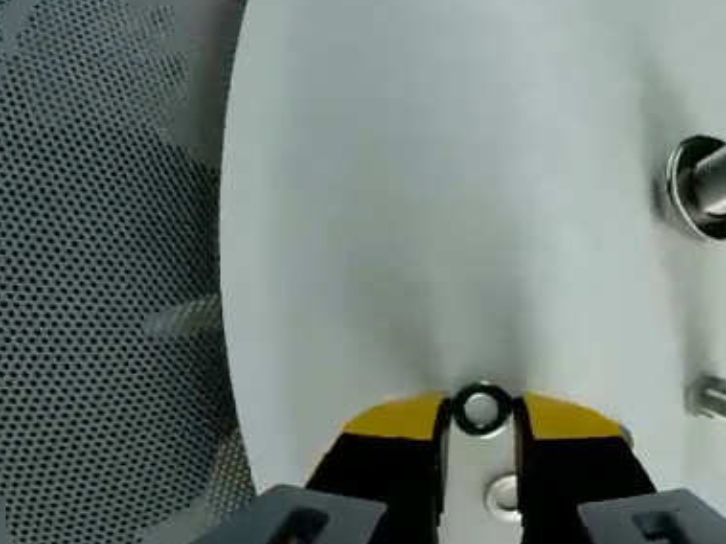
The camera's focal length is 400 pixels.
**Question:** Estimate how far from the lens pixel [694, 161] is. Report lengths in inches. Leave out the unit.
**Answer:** 3.8

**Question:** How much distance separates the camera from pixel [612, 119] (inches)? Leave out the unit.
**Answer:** 4.8

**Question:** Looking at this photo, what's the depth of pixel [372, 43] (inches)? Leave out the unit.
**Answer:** 5.8

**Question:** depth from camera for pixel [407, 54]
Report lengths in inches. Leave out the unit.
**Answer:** 5.7

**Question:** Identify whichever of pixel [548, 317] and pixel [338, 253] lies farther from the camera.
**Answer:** pixel [338, 253]

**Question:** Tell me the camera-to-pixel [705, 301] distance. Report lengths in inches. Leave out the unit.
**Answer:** 4.2

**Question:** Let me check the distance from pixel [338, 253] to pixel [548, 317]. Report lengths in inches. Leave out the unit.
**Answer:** 3.0

